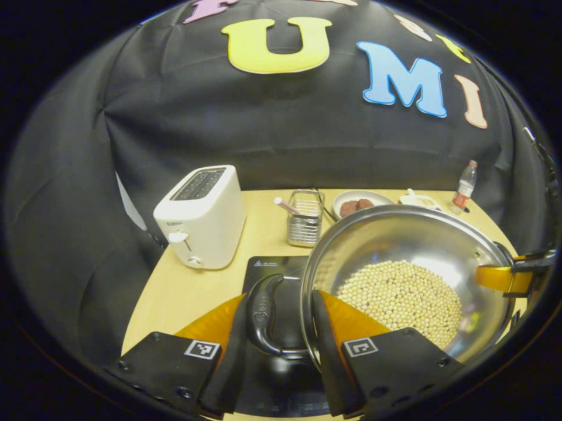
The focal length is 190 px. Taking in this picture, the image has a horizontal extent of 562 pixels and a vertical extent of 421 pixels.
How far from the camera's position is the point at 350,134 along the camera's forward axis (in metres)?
0.550

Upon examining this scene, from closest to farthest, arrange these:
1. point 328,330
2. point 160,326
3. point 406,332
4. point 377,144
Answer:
point 406,332
point 328,330
point 160,326
point 377,144

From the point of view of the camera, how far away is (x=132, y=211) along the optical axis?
63.6 cm

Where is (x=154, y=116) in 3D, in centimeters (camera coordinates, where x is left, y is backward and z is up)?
(42.7, -44.6, 36.4)

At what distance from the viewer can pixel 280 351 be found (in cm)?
8.7

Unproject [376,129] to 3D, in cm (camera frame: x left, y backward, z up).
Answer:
(-32.7, -52.7, 31.7)

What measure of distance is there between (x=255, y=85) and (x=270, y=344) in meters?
0.630

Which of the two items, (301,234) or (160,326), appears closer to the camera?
(160,326)

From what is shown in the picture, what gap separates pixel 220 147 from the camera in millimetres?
565

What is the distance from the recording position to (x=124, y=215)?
563 mm

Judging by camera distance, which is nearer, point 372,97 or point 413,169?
point 372,97

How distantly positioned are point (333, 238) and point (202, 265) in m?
0.297

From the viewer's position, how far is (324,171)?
63.9 cm

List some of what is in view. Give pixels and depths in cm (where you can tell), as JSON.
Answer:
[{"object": "cooktop", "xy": [288, 308]}, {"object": "side handle", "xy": [262, 316], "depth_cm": 10.8}]

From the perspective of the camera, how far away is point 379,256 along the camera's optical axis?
221mm

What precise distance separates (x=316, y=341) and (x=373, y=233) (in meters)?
0.175

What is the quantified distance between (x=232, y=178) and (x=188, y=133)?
289 mm

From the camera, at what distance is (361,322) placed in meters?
0.086
